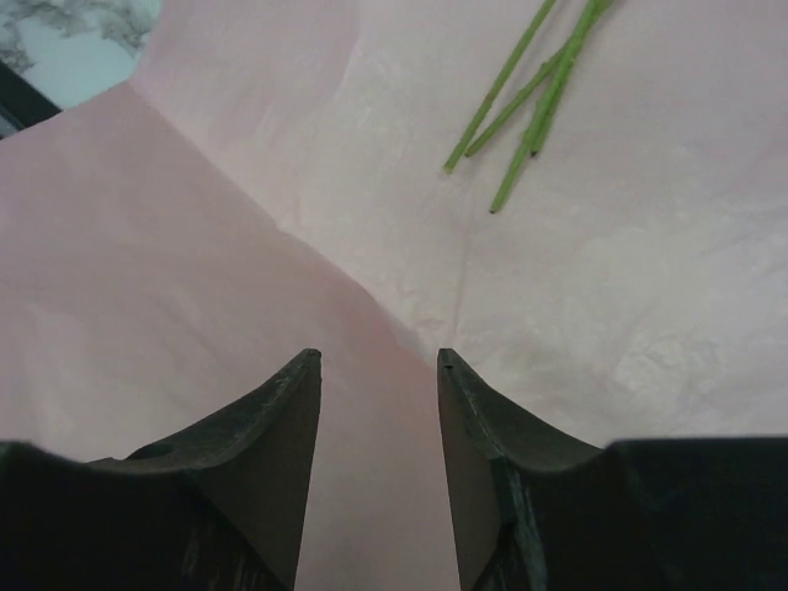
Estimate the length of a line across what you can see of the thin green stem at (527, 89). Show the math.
Actual size ≈ 7.6 cm
Edge pixels: (467, 157), (563, 49)
Size in the image = sqrt((563 - 467)^2 + (157 - 49)^2) = 144 px
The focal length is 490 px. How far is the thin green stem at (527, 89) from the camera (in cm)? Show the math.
Distance from the camera = focal length * actual size / size in the image = 490 * 7.6 / 144 = 25.9 cm
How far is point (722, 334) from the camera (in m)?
0.224
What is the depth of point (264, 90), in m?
0.336
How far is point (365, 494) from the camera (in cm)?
27.6
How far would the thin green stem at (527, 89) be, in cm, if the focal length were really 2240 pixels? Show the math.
Distance from the camera = focal length * actual size / size in the image = 2240 * 7.6 / 144 = 118.2 cm
